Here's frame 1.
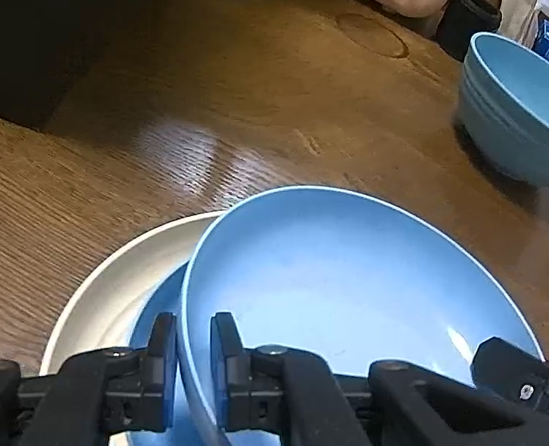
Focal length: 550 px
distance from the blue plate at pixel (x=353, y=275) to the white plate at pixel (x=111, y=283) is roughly 4 inches
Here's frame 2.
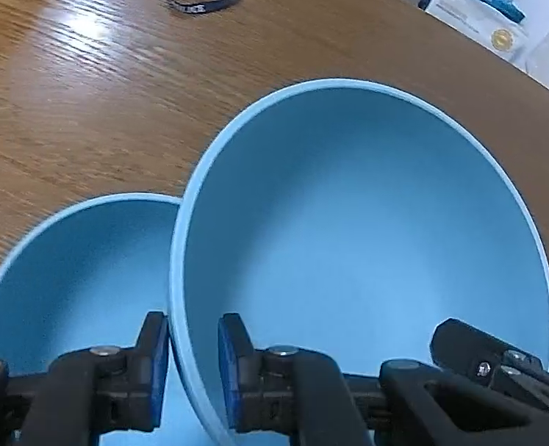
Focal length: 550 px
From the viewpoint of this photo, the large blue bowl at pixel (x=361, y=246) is 9 inches away.
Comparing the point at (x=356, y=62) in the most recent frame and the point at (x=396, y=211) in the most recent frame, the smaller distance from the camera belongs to the point at (x=396, y=211) in the most recent frame.
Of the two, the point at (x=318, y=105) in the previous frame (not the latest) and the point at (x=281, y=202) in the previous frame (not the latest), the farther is the point at (x=318, y=105) in the previous frame (not the latest).
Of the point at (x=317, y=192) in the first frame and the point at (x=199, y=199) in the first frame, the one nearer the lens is the point at (x=317, y=192) in the first frame.
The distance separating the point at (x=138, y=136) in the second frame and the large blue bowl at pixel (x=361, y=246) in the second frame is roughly 8 inches.
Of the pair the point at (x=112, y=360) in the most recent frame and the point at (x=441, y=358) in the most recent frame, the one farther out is the point at (x=441, y=358) in the most recent frame.
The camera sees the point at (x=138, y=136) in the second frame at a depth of 14 inches.
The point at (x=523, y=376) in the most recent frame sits 6 inches from the camera.
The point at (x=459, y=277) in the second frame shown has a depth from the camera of 8 inches.
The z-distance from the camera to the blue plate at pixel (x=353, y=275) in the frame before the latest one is 9 inches.
